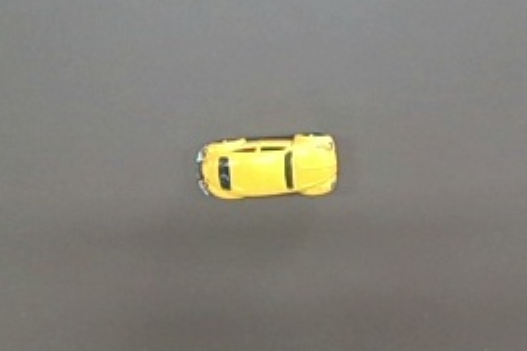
Operator: Quick question, how long is the yellow beetle car? In centimeters, please. Round it. Return JSON.
Robot: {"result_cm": 11}
Operator: distance from camera to the yellow beetle car? In centimeters, please. Round it. Return JSON.
Robot: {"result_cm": 60}
Operator: Teleop here, how wide is the yellow beetle car so I can set the jaws? In centimeters, please. Round it. Return JSON.
Robot: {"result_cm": 5}
